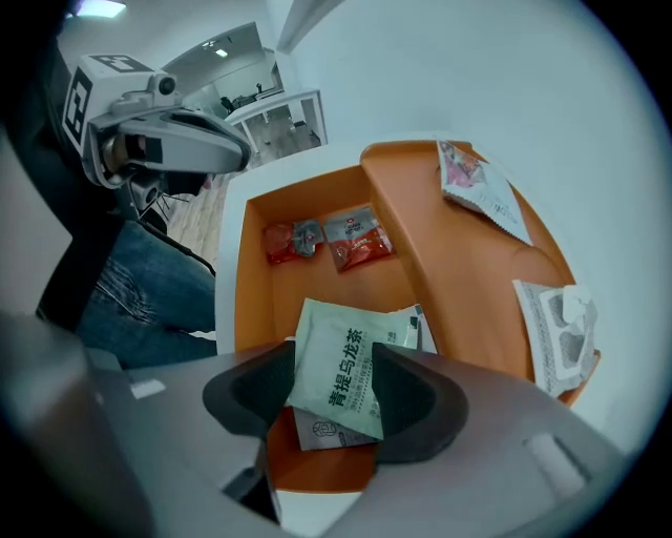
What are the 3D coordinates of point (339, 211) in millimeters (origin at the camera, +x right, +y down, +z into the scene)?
(8, -66, 188)

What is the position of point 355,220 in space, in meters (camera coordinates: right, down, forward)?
(0.026, -0.052, 0.175)

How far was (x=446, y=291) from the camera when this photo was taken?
0.074 metres

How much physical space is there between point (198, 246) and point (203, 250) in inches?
4.43

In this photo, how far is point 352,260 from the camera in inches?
6.14

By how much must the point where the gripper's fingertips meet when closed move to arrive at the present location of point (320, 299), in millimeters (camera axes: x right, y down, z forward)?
(-4, -21, 40)

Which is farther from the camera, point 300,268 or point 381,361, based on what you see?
point 300,268

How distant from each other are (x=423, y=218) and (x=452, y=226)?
0.80 inches

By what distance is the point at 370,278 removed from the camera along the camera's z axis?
14.7 centimetres

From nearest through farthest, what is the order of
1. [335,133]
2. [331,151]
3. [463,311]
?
[463,311], [331,151], [335,133]

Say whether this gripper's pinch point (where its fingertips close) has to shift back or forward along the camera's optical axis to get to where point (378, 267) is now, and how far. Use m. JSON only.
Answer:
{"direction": "forward", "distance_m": 0.043}

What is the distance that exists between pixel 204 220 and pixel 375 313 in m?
2.176

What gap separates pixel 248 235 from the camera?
0.446 feet

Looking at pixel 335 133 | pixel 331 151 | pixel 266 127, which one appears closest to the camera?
pixel 331 151

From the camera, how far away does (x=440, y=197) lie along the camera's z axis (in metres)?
0.102

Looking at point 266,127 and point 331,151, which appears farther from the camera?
point 266,127

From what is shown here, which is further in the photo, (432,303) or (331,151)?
(331,151)

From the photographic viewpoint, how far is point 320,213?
187mm

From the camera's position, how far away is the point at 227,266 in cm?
18.6

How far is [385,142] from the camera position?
12.6cm

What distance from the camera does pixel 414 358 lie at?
0.219 ft

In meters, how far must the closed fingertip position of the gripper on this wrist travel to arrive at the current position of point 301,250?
0.092

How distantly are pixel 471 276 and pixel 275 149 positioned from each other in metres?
2.801

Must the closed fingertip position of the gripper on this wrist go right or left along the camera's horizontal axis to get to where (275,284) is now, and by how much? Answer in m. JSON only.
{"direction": "left", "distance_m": 0.053}

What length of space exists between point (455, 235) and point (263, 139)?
3.539m

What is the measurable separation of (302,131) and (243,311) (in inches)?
122.64

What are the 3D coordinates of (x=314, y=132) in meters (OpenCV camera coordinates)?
(-0.281, -2.055, 2.024)
